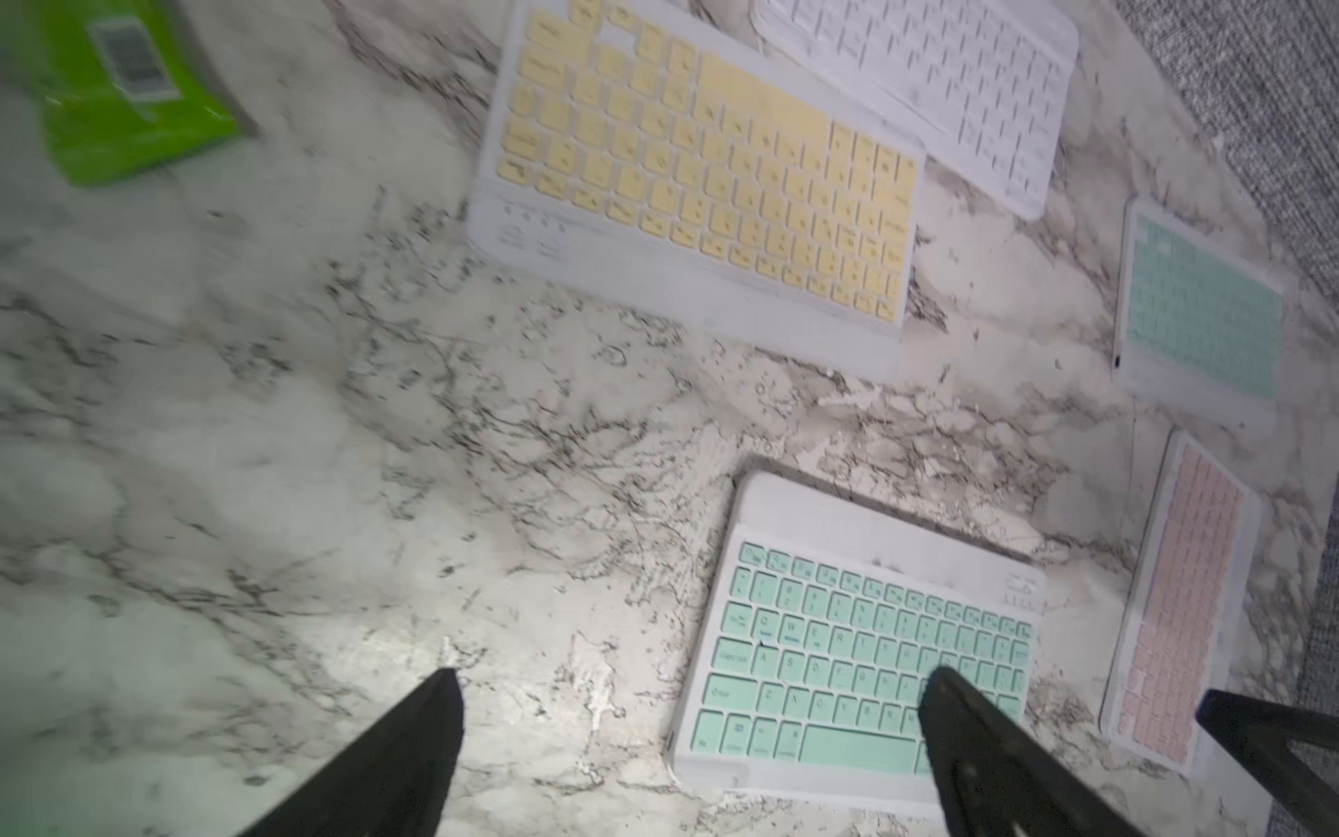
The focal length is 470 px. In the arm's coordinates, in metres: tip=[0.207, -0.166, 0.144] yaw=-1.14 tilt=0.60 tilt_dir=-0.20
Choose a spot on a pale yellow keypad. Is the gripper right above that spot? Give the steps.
Pale yellow keypad: pixel (644, 132)
Spot straight below the gripper: (576, 540)
Error right in the picture: about 0.034 m
Error up in the picture: about 0.191 m
Picture right, in the arm's axes = (cos(yaw), sin(yaw)) = (cos(-1.14), sin(-1.14)) = (0.418, -0.909)
Picture up, in the arm's axes = (-sin(yaw), cos(yaw)) = (0.909, 0.418)
Move = error right * picture right + error up * picture up = 0.034 * (0.418, -0.909) + 0.191 * (0.909, 0.418) = (0.188, 0.049) m
New position = tip + move = (0.207, -0.166) + (0.188, 0.049) = (0.395, -0.117) m
Length of the move = sqrt(0.188^2 + 0.049^2) = 0.194 m
Lined up (within 0.02 m)? 0.194 >= 0.02, so no
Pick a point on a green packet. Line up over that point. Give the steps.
Green packet: pixel (127, 109)
Spot straight below the gripper: (576, 540)
Error right in the picture: about -0.153 m
Error up in the picture: about 0.154 m
Picture right, in the arm's axes = (cos(yaw), sin(yaw)) = (cos(-1.14), sin(-1.14)) = (0.418, -0.909)
Picture up, in the arm's axes = (-sin(yaw), cos(yaw)) = (0.909, 0.418)
Move = error right * picture right + error up * picture up = -0.153 * (0.418, -0.909) + 0.154 * (0.909, 0.418) = (0.076, 0.203) m
New position = tip + move = (0.207, -0.166) + (0.076, 0.203) = (0.283, 0.037) m
Length of the move = sqrt(0.076^2 + 0.203^2) = 0.217 m
Already lined up (within 0.02 m)? 0.217 >= 0.02, so no
